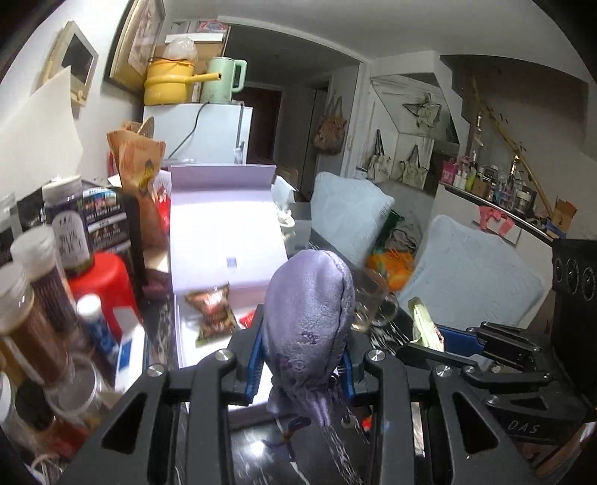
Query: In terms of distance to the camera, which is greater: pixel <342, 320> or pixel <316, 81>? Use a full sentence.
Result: Looking at pixel <342, 320> and pixel <316, 81>, the one further back is pixel <316, 81>.
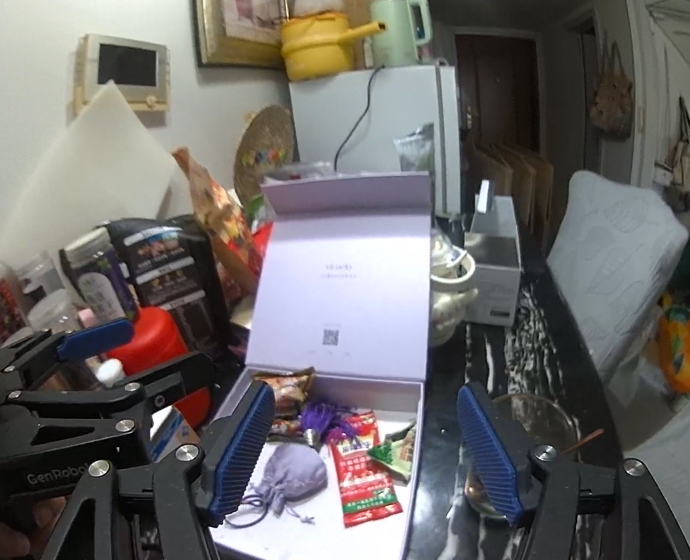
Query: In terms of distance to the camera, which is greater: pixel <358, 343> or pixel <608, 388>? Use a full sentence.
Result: Looking at pixel <358, 343> and pixel <608, 388>, the one further back is pixel <608, 388>.
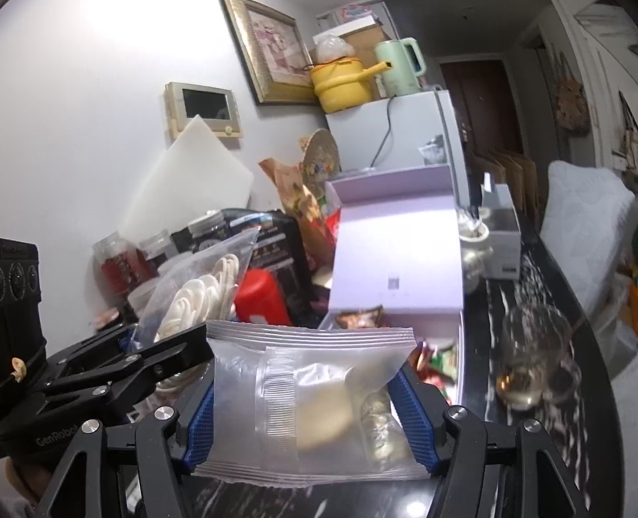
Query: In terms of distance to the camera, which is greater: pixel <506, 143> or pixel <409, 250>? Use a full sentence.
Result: Looking at pixel <506, 143> and pixel <409, 250>, the one further back is pixel <506, 143>.
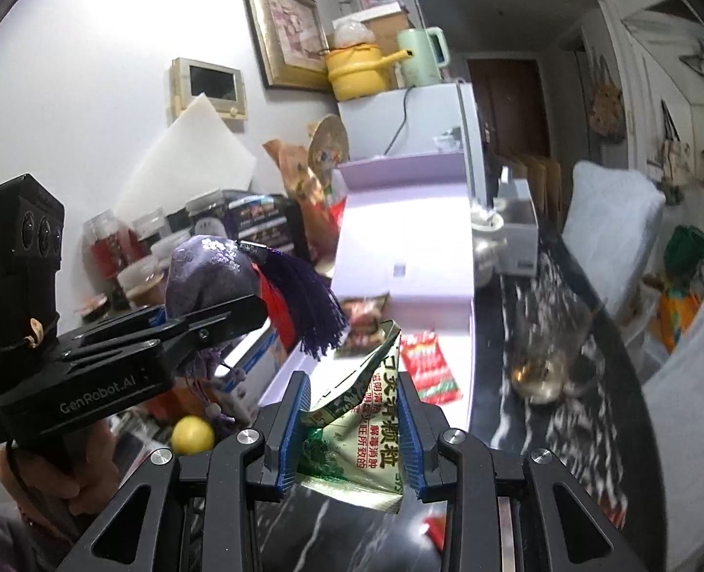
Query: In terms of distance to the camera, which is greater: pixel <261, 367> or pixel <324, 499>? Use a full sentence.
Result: Looking at pixel <261, 367> and pixel <324, 499>, the one further back is pixel <261, 367>.
